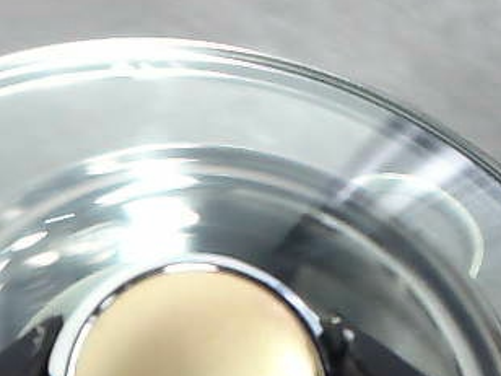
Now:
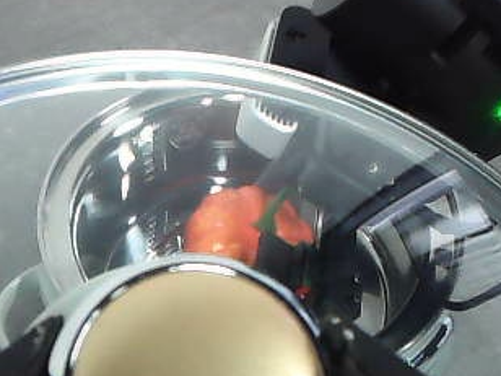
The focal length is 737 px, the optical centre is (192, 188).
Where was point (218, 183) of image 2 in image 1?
out of view
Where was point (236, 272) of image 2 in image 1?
moved
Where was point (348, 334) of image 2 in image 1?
on the gripper
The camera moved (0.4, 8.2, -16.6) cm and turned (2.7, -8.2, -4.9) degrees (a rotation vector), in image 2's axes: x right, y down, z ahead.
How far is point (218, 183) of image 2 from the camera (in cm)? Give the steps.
Match in image 1: out of view, so can't triangulate
Estimated depth ≈ 20.9 cm
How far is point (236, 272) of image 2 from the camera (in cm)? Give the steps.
Match in image 1: it moved, so can't triangulate
Estimated depth ≈ 11.6 cm
